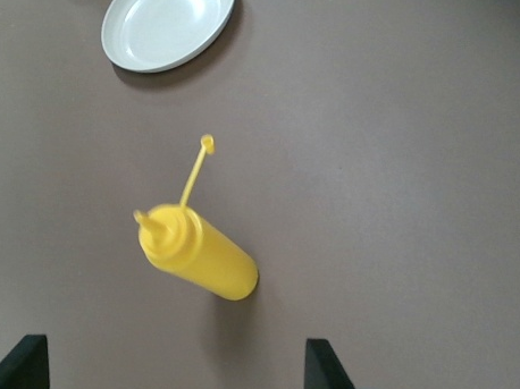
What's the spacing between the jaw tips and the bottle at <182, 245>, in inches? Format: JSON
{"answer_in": 5.2}
